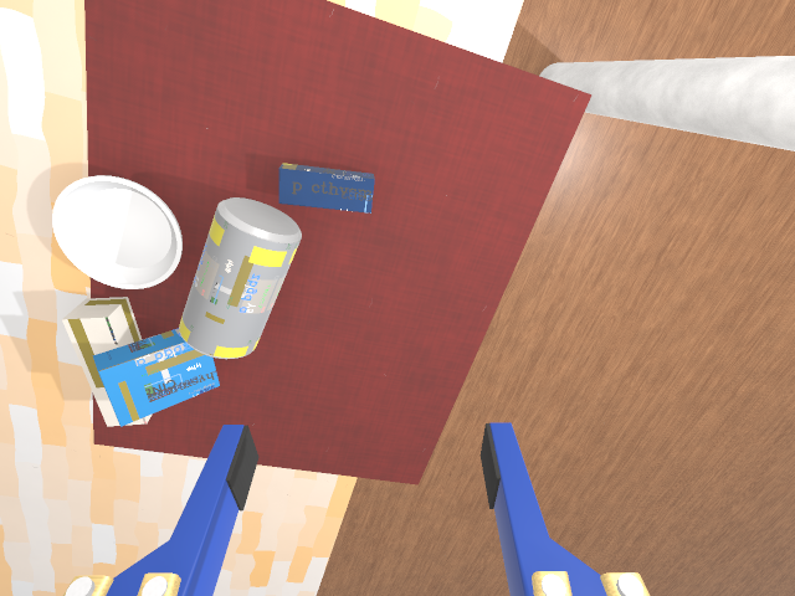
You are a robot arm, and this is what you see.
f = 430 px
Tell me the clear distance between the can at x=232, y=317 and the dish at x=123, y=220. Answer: About 2.0 cm.
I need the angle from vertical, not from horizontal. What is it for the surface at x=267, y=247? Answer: About 67 deg.
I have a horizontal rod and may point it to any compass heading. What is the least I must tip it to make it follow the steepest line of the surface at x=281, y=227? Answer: About 90 deg.
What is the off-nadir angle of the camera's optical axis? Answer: About 28 deg.
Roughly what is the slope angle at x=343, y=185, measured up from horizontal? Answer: About 0 deg.
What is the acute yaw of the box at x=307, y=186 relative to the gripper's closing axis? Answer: About 9 deg.
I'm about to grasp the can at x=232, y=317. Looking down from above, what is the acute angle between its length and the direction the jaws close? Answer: About 63 deg.
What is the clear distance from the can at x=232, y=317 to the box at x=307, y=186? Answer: About 1.0 cm.
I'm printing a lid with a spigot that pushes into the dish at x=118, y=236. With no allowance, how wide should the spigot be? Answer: About 8.8 cm.
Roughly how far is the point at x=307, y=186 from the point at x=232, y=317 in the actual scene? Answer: About 11.8 cm.
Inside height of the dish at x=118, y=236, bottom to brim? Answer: About 1.5 cm.
